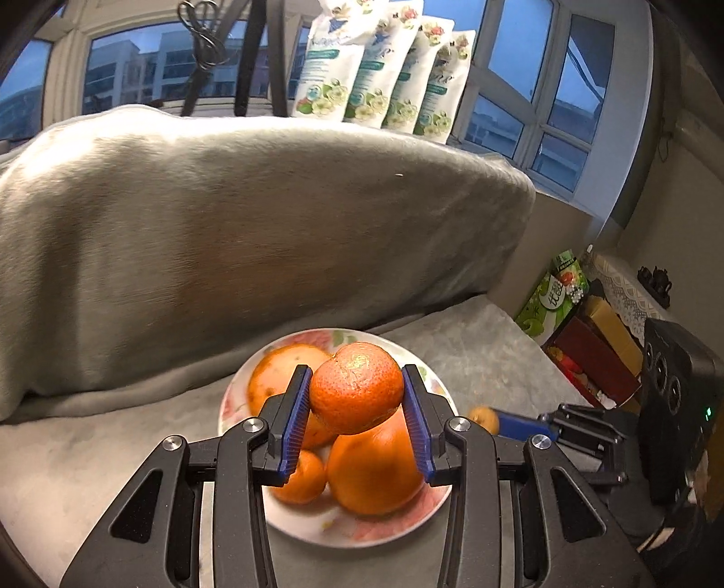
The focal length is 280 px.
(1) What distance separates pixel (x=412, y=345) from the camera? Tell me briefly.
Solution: I'd say 291 mm.
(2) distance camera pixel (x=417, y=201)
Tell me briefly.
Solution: Its depth is about 217 mm.
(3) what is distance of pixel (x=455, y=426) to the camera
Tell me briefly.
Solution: Roughly 75 mm from the viewpoint.
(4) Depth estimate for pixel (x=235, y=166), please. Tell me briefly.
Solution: It's about 126 mm away.
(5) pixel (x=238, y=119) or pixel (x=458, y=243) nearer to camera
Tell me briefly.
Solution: Closer: pixel (x=238, y=119)
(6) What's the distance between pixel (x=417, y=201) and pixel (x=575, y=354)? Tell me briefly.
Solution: That's roughly 692 mm.
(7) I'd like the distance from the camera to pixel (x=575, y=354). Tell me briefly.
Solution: 575 mm or so.
